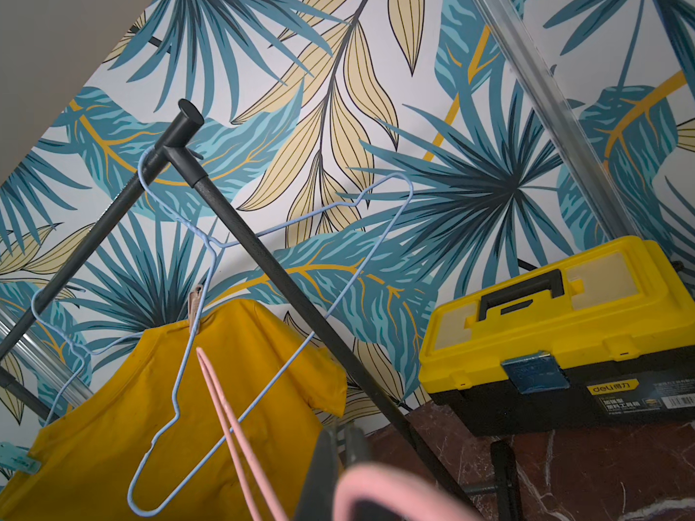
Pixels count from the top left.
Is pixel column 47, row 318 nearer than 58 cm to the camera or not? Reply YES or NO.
NO

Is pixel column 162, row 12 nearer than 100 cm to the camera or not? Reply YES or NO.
YES

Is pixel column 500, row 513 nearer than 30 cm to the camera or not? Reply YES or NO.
NO

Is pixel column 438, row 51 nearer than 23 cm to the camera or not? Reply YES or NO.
NO

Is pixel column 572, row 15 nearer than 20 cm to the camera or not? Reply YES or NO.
NO

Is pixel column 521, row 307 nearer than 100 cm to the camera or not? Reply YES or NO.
YES

